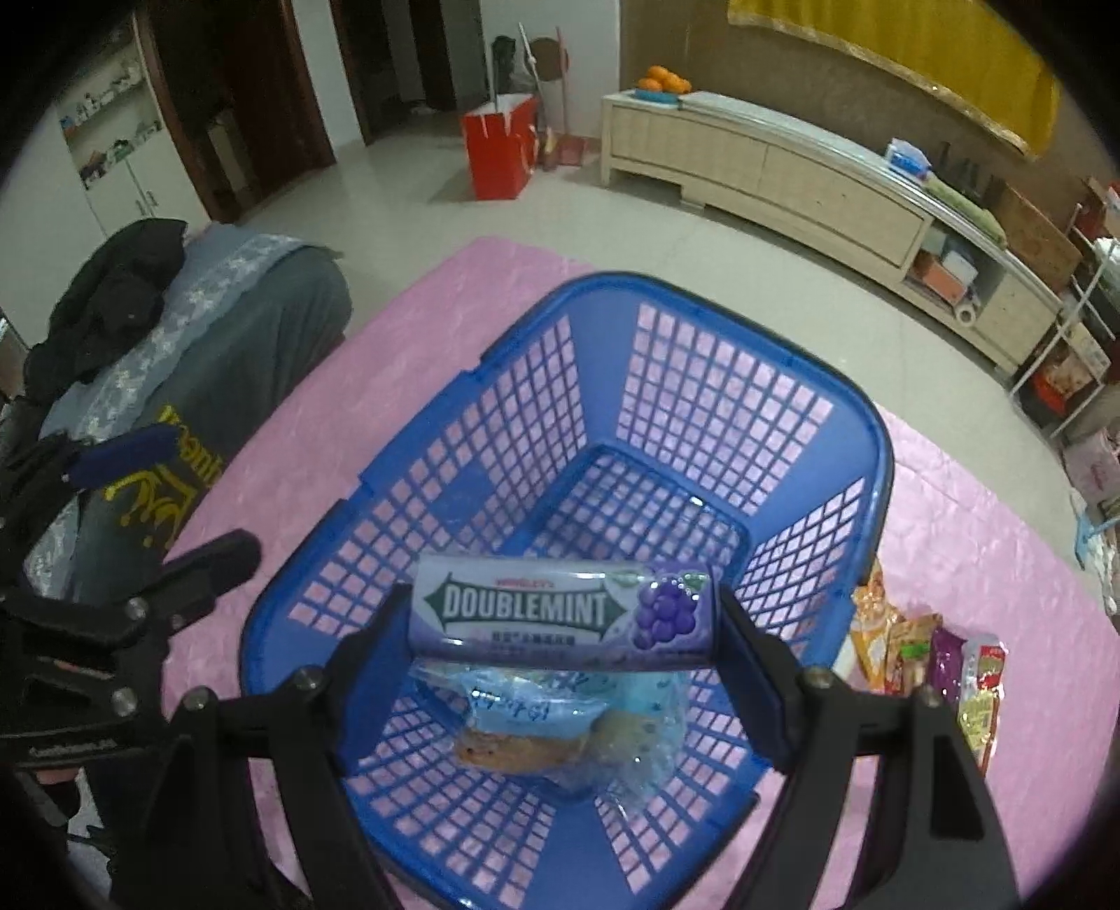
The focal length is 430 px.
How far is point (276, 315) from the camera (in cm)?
48.0
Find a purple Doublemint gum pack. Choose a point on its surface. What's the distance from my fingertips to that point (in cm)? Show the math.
Where the fingertips would meet: at (566, 593), depth: about 12.9 cm
Purple Doublemint gum pack: at (560, 613), depth: about 9.7 cm
Ahead = object depth - fingertip depth = 9.7 - 12.9 = -3.2 cm
Right of the fingertips: about -0.2 cm
Down from the fingertips: about -0.4 cm
Straight-line distance = sqrt(ahead^2 + right^2 + down^2) = sqrt((-3.2)^2 + (-0.2)^2 + (-0.4)^2) = 3.2 cm
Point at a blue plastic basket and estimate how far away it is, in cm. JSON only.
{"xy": [883, 456], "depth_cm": 14.6}
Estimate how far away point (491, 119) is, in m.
1.011
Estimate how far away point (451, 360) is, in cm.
34.7
